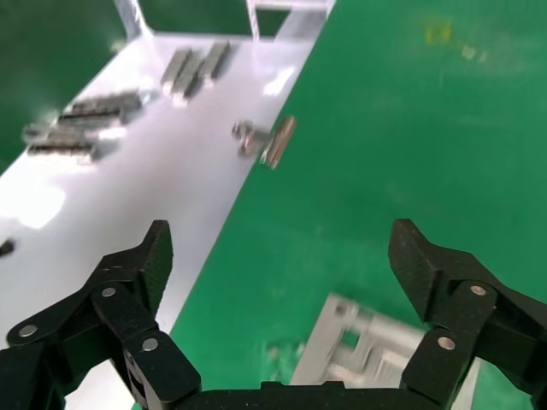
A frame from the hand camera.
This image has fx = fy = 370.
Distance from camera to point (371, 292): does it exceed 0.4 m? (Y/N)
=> N.
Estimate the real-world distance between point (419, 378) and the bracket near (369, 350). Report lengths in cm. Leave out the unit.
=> 20.3
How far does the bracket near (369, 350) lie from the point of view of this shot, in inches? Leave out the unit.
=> 10.5
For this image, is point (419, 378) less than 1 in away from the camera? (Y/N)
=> N.
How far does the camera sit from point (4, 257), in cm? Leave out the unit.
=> 46.3
